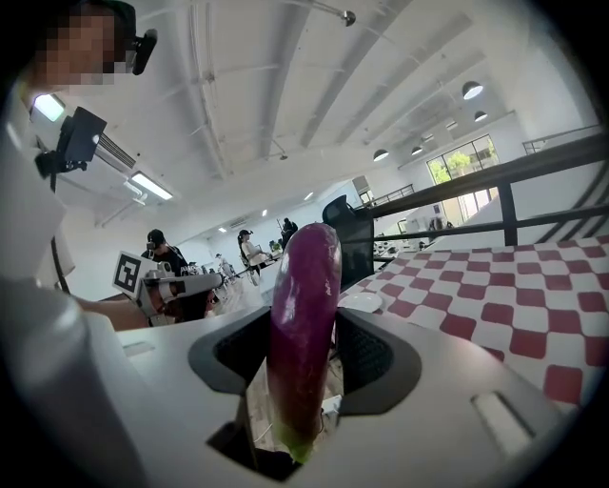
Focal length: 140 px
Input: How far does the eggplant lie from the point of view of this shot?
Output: roughly 8 cm
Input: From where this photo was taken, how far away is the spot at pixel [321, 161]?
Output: roughly 458 cm
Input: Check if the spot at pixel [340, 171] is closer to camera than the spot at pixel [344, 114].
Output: no
